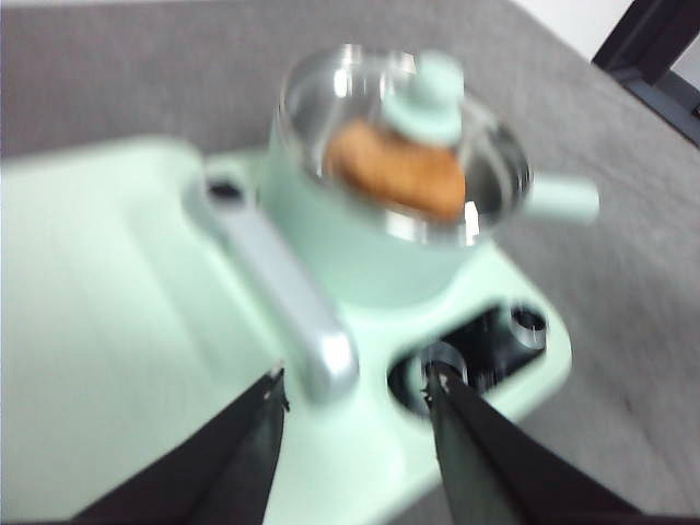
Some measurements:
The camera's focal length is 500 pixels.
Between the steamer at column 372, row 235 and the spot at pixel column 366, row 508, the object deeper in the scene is the steamer at column 372, row 235.
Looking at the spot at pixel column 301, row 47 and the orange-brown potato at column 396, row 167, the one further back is the spot at pixel column 301, row 47.
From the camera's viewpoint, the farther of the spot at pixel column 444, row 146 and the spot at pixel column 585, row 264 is the spot at pixel column 585, row 264.
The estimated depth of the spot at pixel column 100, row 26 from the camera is 49.4 cm.
